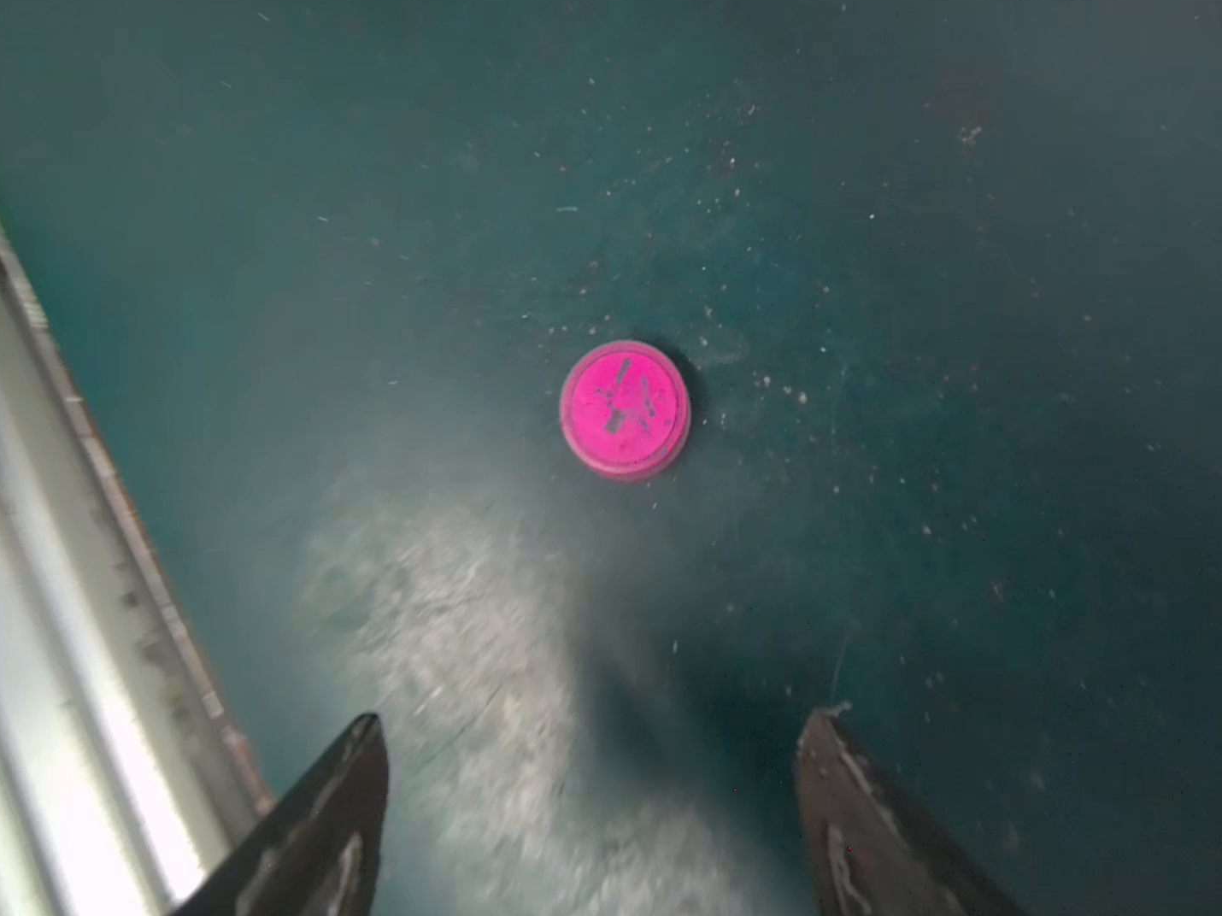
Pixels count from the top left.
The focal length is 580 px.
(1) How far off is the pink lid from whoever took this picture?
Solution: About 14.9 centimeters
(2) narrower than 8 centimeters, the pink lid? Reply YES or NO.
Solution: YES
